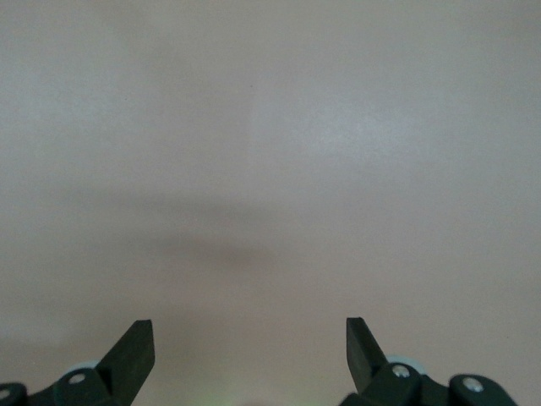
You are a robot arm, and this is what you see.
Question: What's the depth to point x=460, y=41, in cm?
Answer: 57.3

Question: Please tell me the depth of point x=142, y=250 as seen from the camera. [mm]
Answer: 663

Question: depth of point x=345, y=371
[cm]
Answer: 66.6

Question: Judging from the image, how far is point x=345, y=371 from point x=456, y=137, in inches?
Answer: 20.0

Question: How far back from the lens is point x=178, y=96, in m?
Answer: 0.619

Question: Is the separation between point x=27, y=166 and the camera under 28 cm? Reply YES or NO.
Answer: NO.

